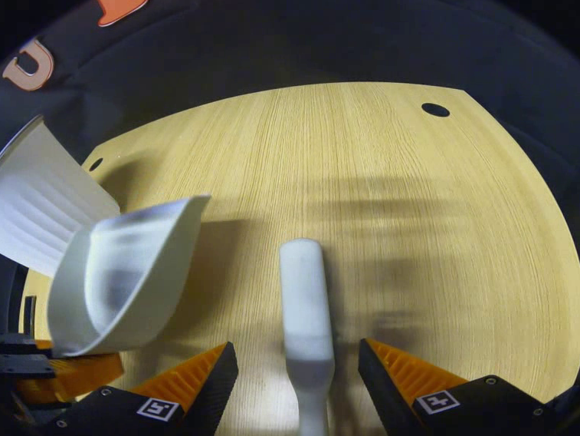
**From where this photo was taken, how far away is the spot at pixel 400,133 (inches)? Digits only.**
11.1

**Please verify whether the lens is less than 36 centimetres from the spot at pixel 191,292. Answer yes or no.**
Yes.

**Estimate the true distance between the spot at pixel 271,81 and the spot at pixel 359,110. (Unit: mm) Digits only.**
197

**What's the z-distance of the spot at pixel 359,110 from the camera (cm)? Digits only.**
32.8

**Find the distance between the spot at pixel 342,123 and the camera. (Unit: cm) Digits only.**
31.1

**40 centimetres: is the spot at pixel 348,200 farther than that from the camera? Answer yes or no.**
No.

